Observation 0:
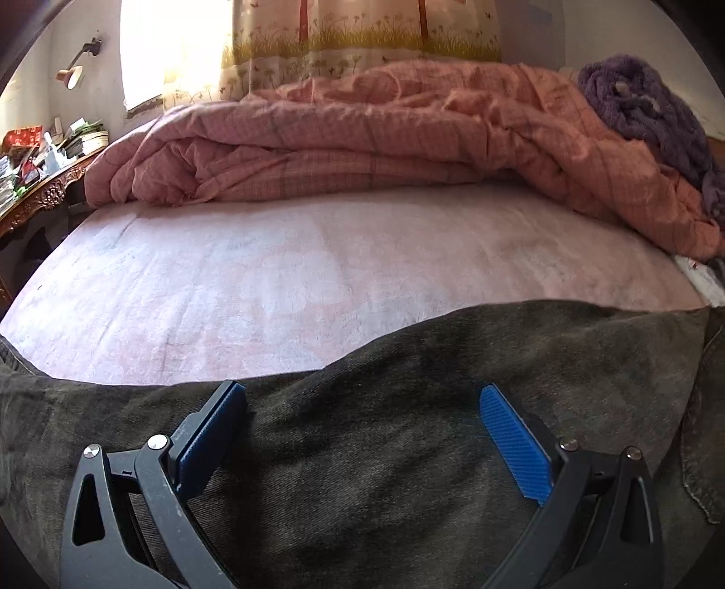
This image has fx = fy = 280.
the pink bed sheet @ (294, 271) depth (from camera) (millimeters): 214
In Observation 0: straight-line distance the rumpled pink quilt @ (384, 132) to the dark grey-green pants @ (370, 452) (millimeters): 346
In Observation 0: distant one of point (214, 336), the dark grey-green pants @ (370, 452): point (214, 336)
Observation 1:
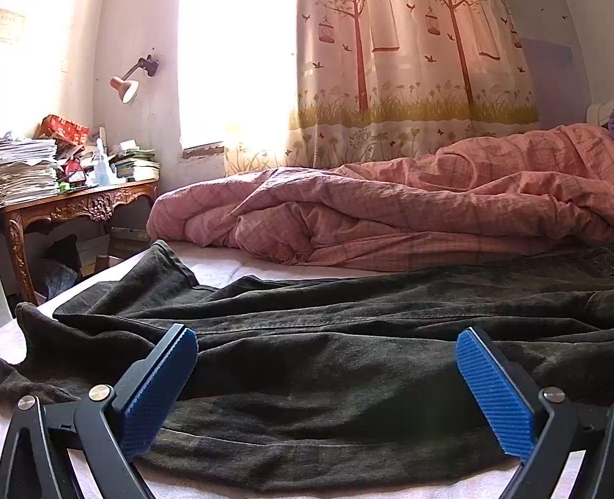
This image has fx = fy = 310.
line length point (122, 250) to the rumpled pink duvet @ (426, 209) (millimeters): 1143
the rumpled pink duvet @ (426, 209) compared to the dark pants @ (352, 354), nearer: dark pants
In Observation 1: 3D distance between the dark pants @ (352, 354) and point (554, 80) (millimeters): 1777
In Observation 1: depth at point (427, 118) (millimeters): 1135
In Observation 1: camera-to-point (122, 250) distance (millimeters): 1099
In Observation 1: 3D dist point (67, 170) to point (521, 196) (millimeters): 1456
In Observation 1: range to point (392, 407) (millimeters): 172
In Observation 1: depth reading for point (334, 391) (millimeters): 199
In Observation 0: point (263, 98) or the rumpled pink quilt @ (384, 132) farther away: point (263, 98)
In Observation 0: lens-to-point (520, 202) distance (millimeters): 334
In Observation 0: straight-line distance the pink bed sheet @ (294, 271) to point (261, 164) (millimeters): 216
